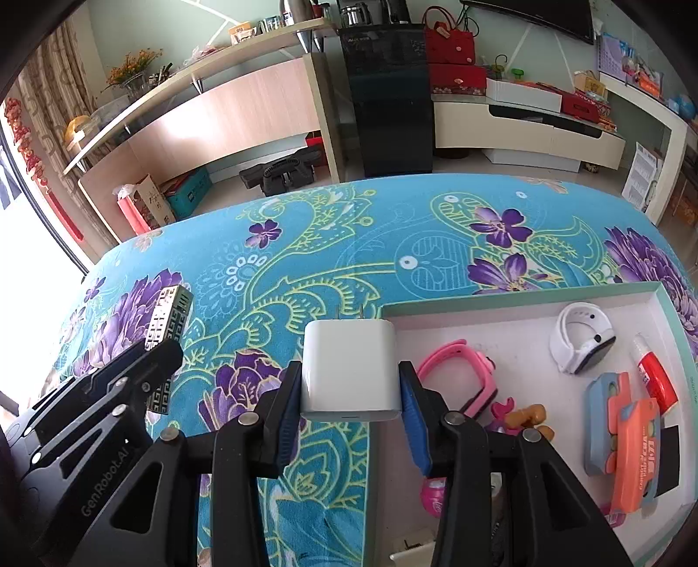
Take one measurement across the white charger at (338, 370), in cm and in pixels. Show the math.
Physical span ~ 3.9 cm
Edges: (302, 370), (398, 370)
Span in pixels = 398 - 302 = 96 px
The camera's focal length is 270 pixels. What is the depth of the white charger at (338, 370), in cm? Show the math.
Depth = focal length * physical span / span in pixels = 270 * 3.9 / 96 = 11.0 cm
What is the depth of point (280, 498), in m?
0.131
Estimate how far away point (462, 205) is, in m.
0.249
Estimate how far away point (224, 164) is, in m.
1.395
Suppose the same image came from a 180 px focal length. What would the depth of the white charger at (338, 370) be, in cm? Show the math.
Depth = focal length * physical span / span in pixels = 180 * 3.9 / 96 = 7.3 cm
